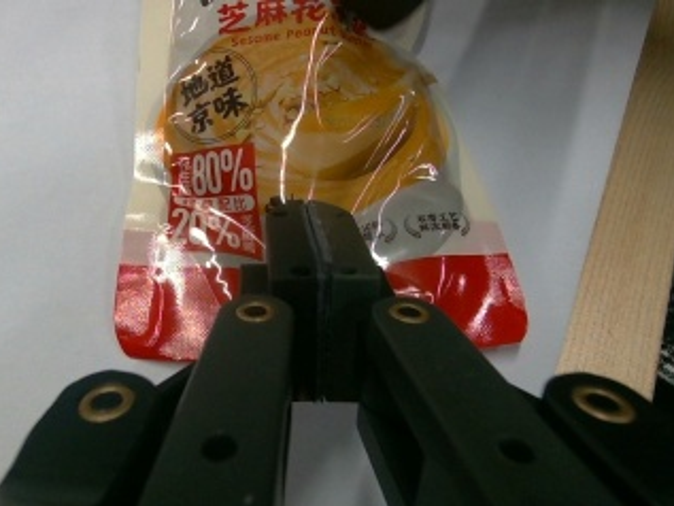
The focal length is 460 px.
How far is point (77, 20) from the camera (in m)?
0.158
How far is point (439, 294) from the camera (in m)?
0.099
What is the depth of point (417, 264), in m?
0.101
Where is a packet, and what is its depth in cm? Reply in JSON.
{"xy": [292, 111], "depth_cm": 11.9}
